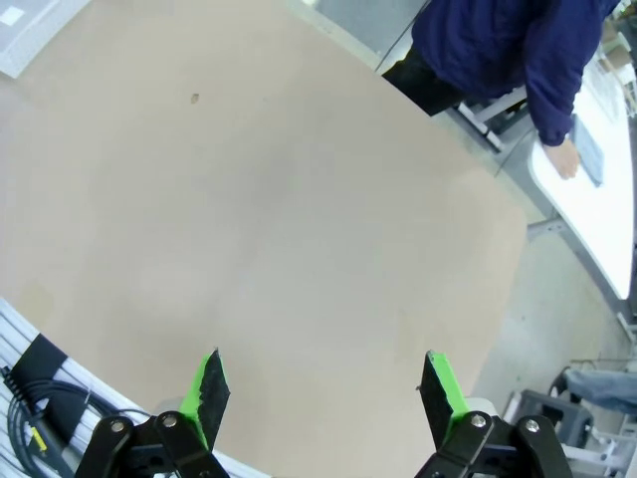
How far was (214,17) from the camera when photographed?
45.8cm

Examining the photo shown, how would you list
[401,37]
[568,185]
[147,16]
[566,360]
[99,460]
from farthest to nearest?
[566,360]
[401,37]
[568,185]
[147,16]
[99,460]

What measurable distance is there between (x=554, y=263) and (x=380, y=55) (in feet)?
5.47

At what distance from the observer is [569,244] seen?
6.942 ft

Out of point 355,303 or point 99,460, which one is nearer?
point 99,460

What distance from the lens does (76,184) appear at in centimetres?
36.5

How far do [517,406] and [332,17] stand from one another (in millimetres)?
2317

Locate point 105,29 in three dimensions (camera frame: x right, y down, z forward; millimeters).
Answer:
(-316, -330, 393)

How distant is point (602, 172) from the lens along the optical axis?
0.85m

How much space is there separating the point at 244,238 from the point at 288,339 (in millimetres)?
134

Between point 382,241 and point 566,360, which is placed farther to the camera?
point 566,360

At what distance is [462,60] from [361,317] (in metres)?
0.63

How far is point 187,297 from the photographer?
400 millimetres

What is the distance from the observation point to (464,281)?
0.55 m

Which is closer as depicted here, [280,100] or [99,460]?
[99,460]

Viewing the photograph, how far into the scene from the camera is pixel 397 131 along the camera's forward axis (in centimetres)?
54.3

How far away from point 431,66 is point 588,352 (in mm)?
2457

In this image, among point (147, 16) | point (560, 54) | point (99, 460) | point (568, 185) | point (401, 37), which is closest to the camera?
point (99, 460)

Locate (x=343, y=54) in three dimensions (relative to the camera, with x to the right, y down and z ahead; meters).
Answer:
(0.039, -0.324, 0.530)

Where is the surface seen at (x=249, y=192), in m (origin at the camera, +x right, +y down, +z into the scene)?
(-0.088, -0.076, 0.444)

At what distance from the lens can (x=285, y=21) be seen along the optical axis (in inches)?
19.71

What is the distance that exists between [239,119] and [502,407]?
1.96 meters

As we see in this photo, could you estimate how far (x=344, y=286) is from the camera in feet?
1.55
